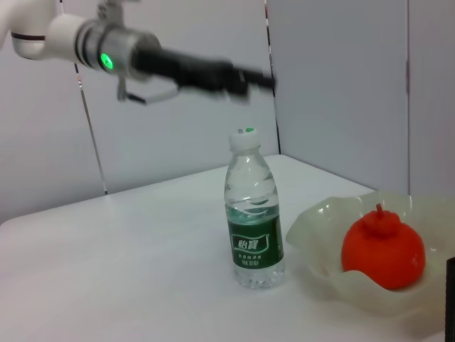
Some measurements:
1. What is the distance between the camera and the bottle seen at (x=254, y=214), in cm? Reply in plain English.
Looking through the camera, the bottle seen at (x=254, y=214) is about 45.3 cm away.
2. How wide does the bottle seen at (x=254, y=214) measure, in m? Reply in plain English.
The bottle seen at (x=254, y=214) has a width of 0.059 m.
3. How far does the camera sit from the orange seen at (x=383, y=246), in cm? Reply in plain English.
The orange seen at (x=383, y=246) is at a depth of 44.6 cm.
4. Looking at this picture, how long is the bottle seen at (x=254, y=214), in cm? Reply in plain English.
Along its longest axis, the bottle seen at (x=254, y=214) measures 17.6 cm.
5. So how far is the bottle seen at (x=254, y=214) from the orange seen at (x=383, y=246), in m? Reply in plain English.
The segment joining the bottle seen at (x=254, y=214) and the orange seen at (x=383, y=246) has a length of 0.136 m.
